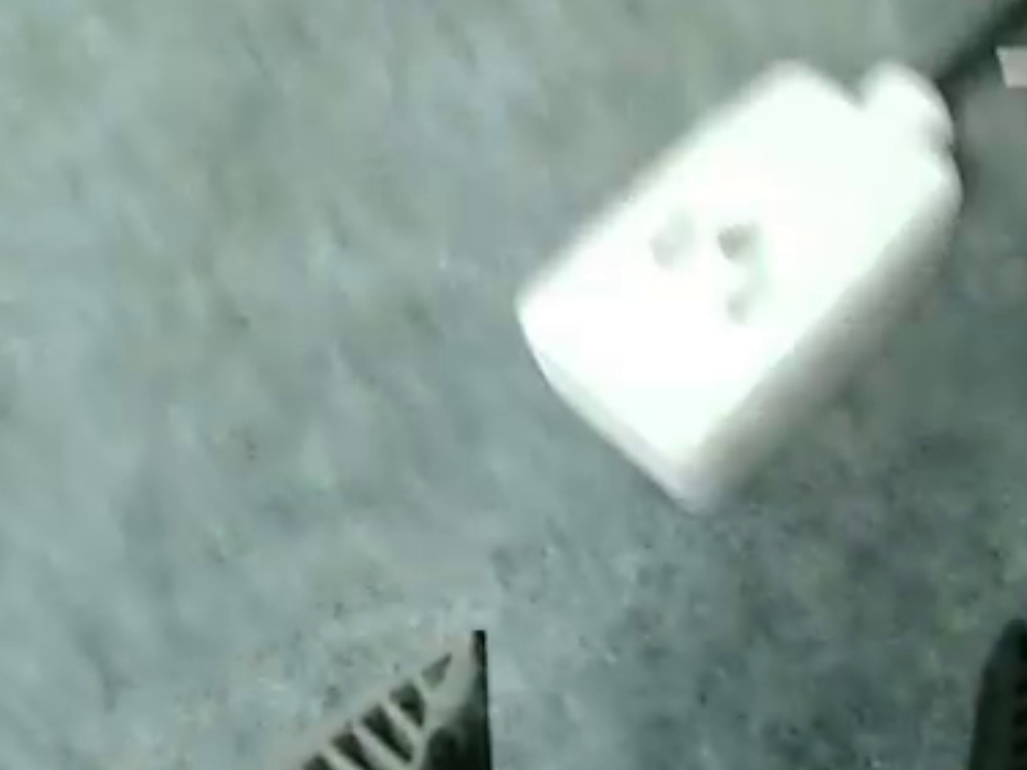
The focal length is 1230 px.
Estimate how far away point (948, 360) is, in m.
0.153
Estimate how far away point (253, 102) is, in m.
0.190
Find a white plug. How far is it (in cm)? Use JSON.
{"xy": [707, 311], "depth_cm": 14.1}
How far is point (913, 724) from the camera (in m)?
0.144
